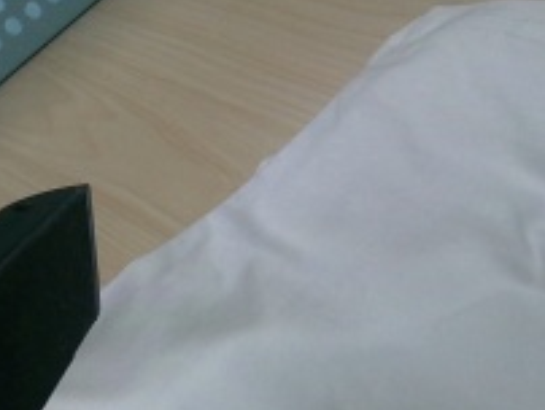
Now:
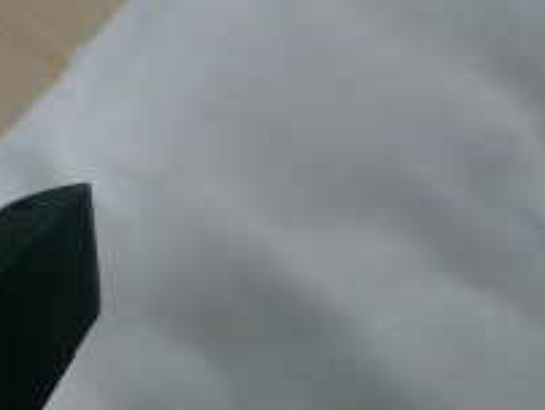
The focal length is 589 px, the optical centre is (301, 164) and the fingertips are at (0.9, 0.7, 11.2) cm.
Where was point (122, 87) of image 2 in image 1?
[301, 175]
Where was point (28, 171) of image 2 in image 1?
[239, 222]
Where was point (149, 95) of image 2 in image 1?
[319, 179]
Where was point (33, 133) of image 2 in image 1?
[242, 202]
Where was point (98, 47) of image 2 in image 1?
[284, 155]
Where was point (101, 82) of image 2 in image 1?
[286, 173]
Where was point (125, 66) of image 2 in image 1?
[303, 164]
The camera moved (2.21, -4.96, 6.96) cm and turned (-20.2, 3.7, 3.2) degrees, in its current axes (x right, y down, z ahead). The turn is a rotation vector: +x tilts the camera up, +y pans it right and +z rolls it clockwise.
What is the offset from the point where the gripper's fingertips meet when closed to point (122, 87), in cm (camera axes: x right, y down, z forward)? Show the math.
Match in image 1: (301, 175)
Lens distortion: small
Without the rotation = (301, 175) rotated by (20.2, -3.7, -3.2) degrees = (256, -39)
Disparity in x = 256 − 122 = 134 px
Pixels from centre = 256 − 301 = -45 px
Depth = (focal length × move right − pixels from centre × move ahead) ÷ disparity = (589 × 2.21 − (-45) × 6.96) ÷ 134 = (1301.69 − (-313.2)) ÷ 134 = 1614.89 ÷ 134 = 12.1 cm
Right of the camera = (x − centre x) × depth ÷ focal length = (122 − 301) × 12.1 ÷ 589 = -3.7 cm
Down from the camera = (y − centre y) × depth ÷ focal length = (87 − 164) × 12.1 ÷ 589 = -1.6 cm
From the fingertips = (right, down, depth) − fingertips = (-3.7, -1.6, 12.1) − (0.9, 0.7, 11.2) = (-4.6, -2.3, 0.9) cm
Between the fingers? no
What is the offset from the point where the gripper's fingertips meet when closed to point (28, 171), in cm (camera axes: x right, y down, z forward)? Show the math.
Match in image 1: (239, 222)
Lens distortion: small
Without the rotation = (239, 222) rotated by (20.2, -3.7, -3.2) degrees = (195, 15)
Disparity in x = 195 − 28 = 167 px
Pixels from centre = 195 − 301 = -106 px
Depth = (focal length × move right − pixels from centre × move ahead) ÷ disparity = (589 × 2.21 − (-106) × 6.96) ÷ 167 = (1301.69 − (-737.76)) ÷ 167 = 2039.45 ÷ 167 = 12.2 cm
Right of the camera = (x − centre x) × depth ÷ focal length = (28 − 301) × 12.2 ÷ 589 = -5.7 cm
Down from the camera = (y − centre y) × depth ÷ focal length = (171 − 164) × 12.2 ÷ 589 = 0.1 cm
From the fingertips = (right, down, depth) − fingertips = (-5.7, 0.1, 12.2) − (0.9, 0.7, 11.2) = (-6.6, -0.6, 1.0) cm
Between the fingers? no
